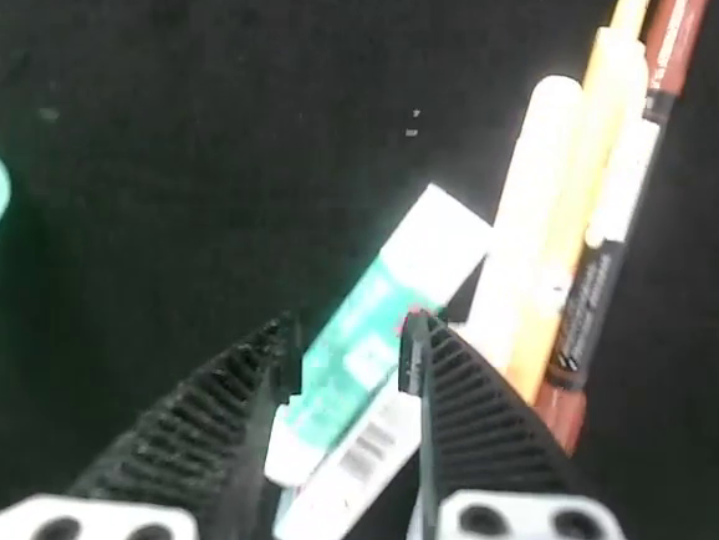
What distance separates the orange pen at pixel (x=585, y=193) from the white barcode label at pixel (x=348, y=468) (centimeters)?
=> about 9.6 centimetres
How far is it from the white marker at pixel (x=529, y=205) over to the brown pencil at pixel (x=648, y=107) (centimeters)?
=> about 3.8 centimetres
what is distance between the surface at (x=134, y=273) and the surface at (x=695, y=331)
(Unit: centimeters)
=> about 15.7 centimetres
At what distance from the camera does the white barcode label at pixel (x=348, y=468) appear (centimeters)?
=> about 15.4 centimetres
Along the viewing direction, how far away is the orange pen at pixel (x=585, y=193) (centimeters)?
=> about 14.6 centimetres
